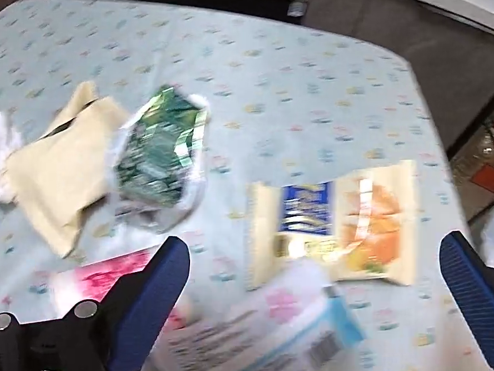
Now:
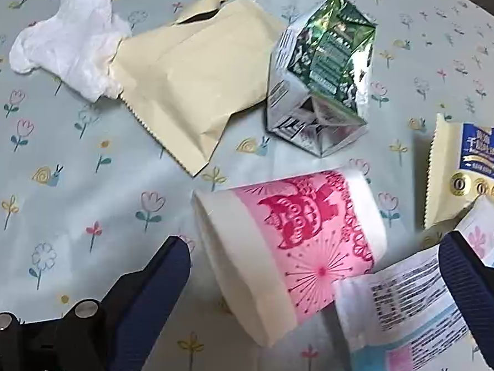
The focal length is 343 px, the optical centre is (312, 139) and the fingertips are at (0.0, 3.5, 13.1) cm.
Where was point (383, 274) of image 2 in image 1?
[178, 333]
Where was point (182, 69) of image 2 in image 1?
[47, 175]
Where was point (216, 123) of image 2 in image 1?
[73, 216]
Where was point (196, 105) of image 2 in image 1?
[58, 204]
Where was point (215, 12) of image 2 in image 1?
[72, 121]
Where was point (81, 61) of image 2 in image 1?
out of view
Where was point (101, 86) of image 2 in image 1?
out of view
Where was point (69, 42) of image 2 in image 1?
out of view
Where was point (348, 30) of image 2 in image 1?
[178, 116]
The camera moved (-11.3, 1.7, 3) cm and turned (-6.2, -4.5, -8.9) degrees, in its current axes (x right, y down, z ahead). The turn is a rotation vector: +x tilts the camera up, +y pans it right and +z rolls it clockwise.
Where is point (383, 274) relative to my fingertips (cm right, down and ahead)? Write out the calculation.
In image 1: (178, 333)
Lens distortion: too large to triangulate
Estimated depth ~ 15.4 cm
Right of the camera ~ 3.4 cm
Down from the camera ~ 6.5 cm
Offset = (right, down, depth) - fingertips = (3.4, 6.5, 15.4) - (0.0, 3.5, 13.1) = (3.4, 3.0, 2.3) cm
Between the fingers? no
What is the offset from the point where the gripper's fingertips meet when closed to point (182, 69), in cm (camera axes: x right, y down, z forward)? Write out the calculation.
In image 1: (47, 175)
Lens distortion: too large to triangulate
Estimated depth ~ 19.5 cm
Right of the camera ~ -7.9 cm
Down from the camera ~ -4.3 cm
Offset = (right, down, depth) - fingertips = (-7.9, -4.3, 19.5) - (0.0, 3.5, 13.1) = (-7.9, -7.8, 6.4) cm
Between the fingers? no
